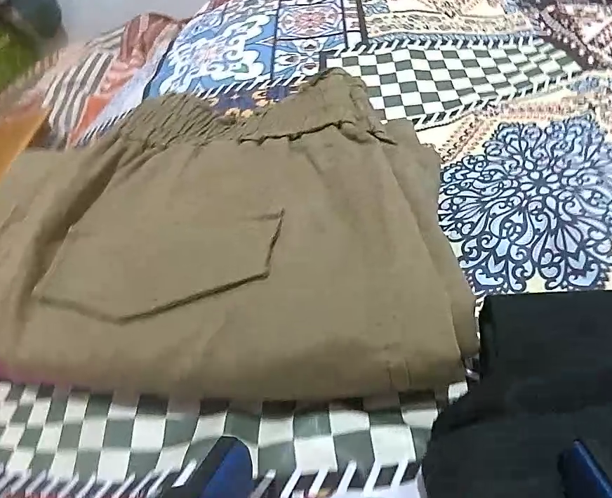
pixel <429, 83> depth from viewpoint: 0.325 m
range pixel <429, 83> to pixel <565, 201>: 0.187 m
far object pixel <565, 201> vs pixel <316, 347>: pixel <565, 201>
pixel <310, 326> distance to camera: 0.143 m
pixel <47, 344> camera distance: 0.158 m
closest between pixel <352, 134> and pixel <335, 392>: pixel <335, 392>
